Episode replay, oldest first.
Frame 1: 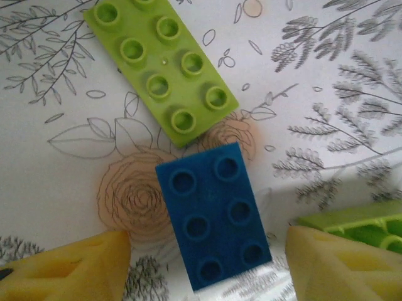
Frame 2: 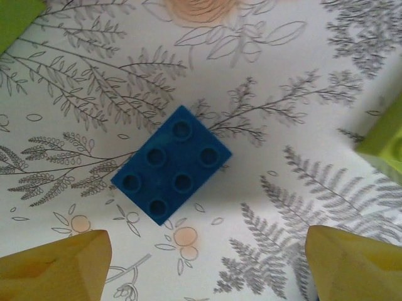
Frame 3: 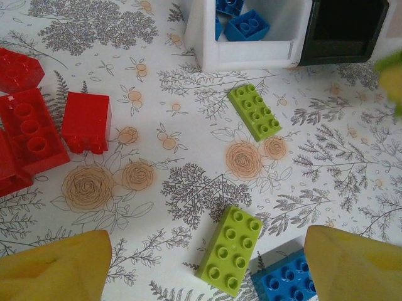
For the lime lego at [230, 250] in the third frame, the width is 0.035 metres.
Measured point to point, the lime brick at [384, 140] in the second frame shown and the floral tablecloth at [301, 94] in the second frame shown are 0.043 metres apart.
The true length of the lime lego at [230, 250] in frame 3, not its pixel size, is 0.063 metres.
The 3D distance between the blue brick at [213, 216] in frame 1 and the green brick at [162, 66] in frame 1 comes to 0.060 metres.
